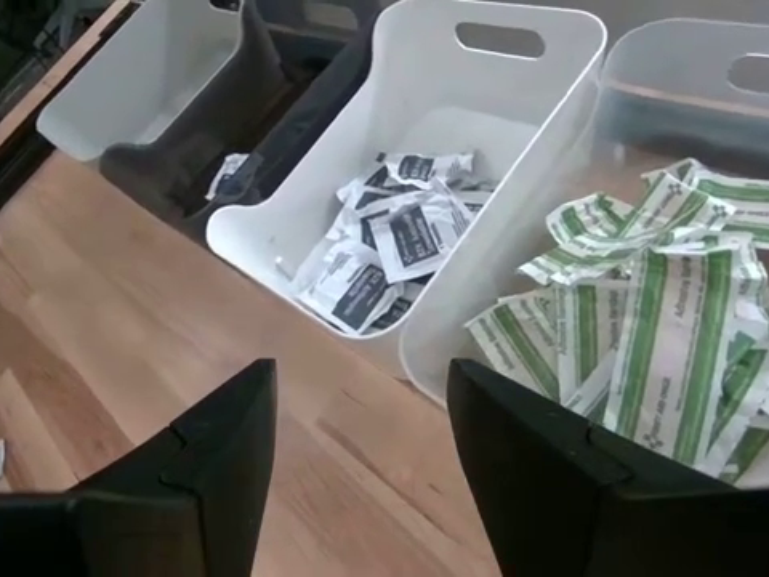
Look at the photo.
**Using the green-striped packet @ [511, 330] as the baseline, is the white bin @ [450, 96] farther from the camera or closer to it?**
farther

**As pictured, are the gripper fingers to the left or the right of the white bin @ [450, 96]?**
left

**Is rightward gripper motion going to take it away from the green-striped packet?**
nope

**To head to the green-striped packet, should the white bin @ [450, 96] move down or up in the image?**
down

